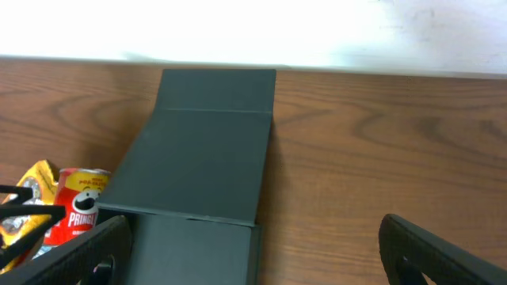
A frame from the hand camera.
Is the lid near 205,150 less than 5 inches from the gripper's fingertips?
no

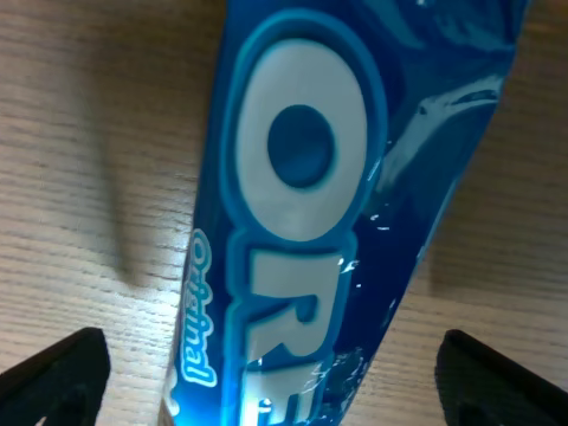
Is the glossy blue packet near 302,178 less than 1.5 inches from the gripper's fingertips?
no

